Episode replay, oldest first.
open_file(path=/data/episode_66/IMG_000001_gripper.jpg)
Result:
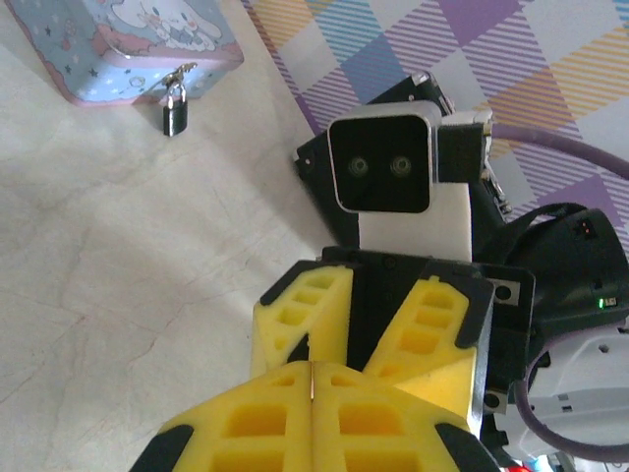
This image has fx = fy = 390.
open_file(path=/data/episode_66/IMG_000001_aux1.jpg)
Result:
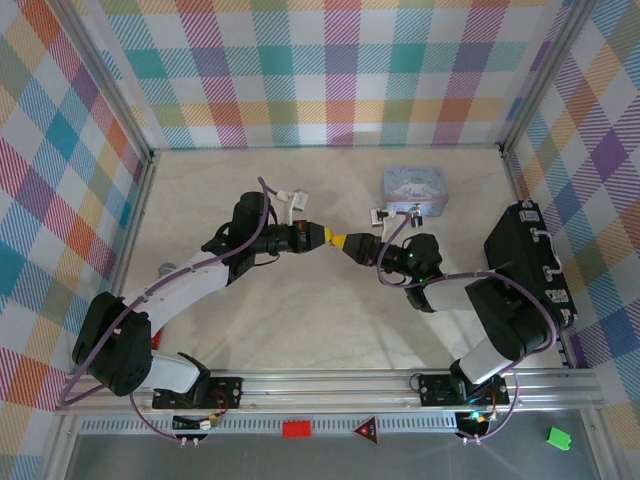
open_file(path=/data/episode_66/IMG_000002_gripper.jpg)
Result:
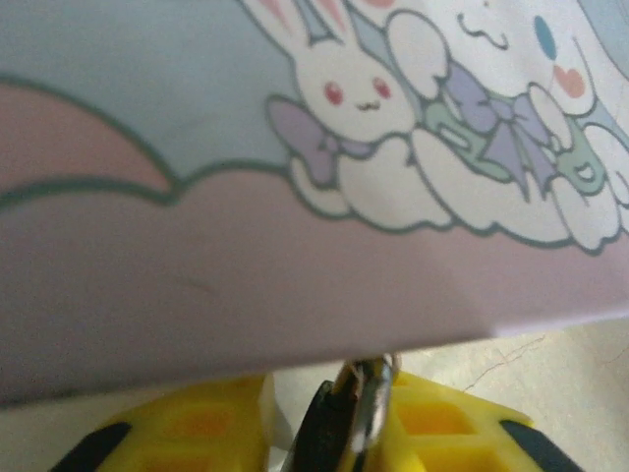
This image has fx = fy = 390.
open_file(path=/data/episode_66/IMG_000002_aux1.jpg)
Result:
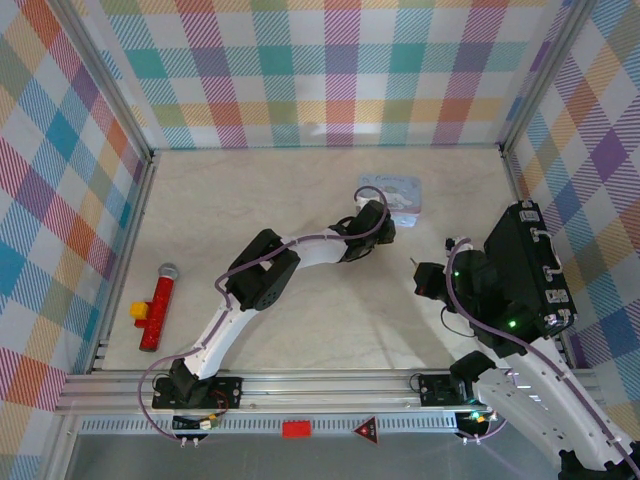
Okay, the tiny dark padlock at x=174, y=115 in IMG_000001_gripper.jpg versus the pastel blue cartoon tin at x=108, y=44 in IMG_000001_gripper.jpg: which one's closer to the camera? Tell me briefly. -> Going with the pastel blue cartoon tin.
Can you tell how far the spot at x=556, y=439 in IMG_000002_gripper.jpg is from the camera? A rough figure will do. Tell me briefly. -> Approximately 6 inches.
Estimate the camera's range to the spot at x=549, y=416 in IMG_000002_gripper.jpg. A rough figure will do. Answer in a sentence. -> The spot at x=549, y=416 in IMG_000002_gripper.jpg sits about 6 inches away.
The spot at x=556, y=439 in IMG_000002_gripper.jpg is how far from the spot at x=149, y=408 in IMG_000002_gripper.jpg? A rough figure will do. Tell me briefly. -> Best guess: 6 inches.
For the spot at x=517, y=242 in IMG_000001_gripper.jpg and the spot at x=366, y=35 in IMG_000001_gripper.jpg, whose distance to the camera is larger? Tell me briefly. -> Looks like the spot at x=366, y=35 in IMG_000001_gripper.jpg.
